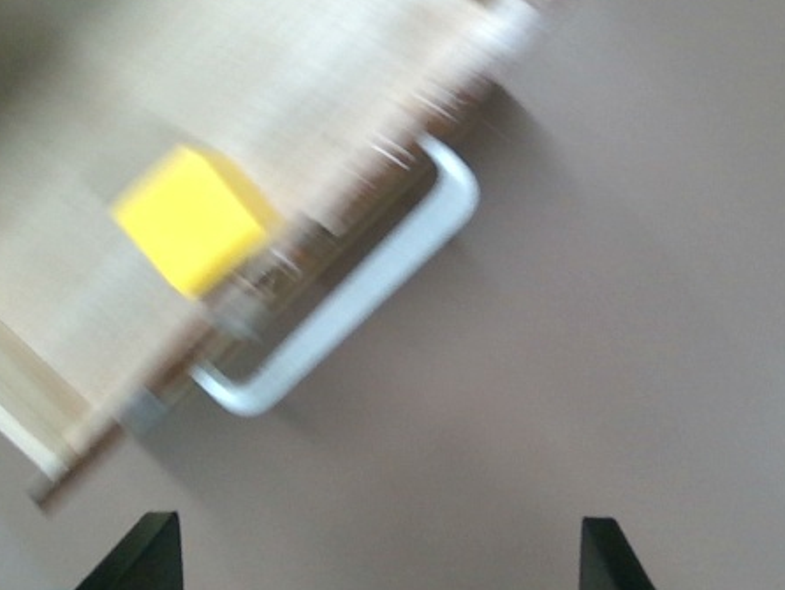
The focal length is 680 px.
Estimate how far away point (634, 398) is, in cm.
46.5
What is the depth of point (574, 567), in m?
0.480
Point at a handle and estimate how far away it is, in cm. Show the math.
Position in the image: (449, 205)
Opposite edges: (222, 404), (462, 162)
Size in the image = sqrt((462 - 222)**2 + (404 - 162)**2) = 341 px
True size ~ 16.4 cm
Distance from the camera = focal length * true size / size in the image = 680 * 16.4 / 341 = 32.7 cm
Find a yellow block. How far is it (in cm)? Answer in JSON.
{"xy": [194, 213], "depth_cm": 29.5}
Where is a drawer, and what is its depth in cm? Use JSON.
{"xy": [293, 18], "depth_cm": 32.8}
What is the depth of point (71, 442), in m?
0.330
